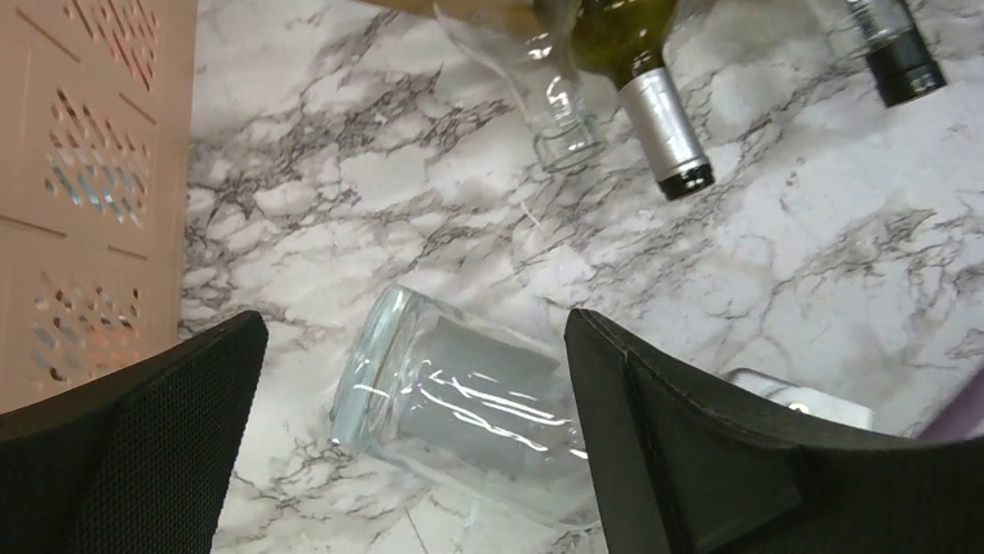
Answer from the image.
Query: side-to-side offset of the pink perforated organizer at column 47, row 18 from fingertips
Tell me briefly.
Result: Best guess: 6.1 inches left.
Query: I'm aiming for the bottle at column 628, row 1: left or right from here? Answer in a sentence.
Result: That's right.
Query: Distance the end effector must still advance to draw level with the bottle at column 628, row 1? Tell me briefly.
Result: Close to 8.1 inches.
Query: Would the hand remain short of the pink perforated organizer following a 7.5 inches forward move along its axis? Return a boolean.
Result: false
